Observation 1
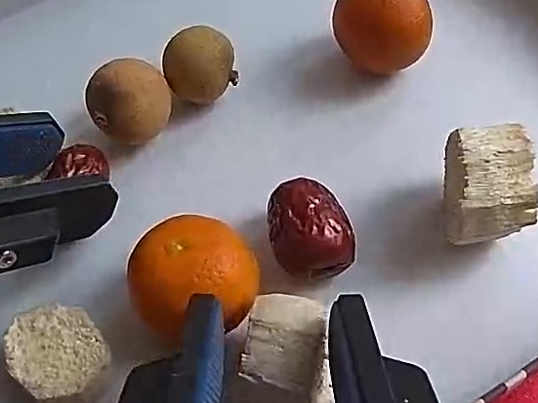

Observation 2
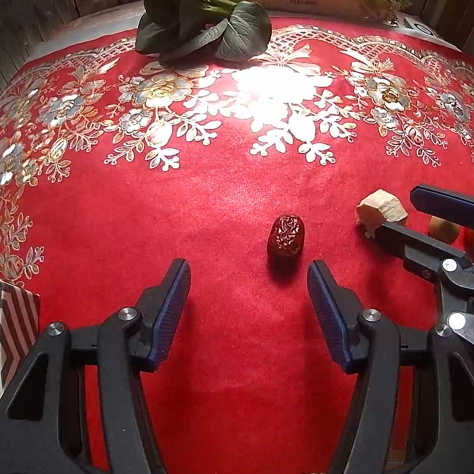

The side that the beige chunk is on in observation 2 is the right.
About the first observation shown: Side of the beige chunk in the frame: left.
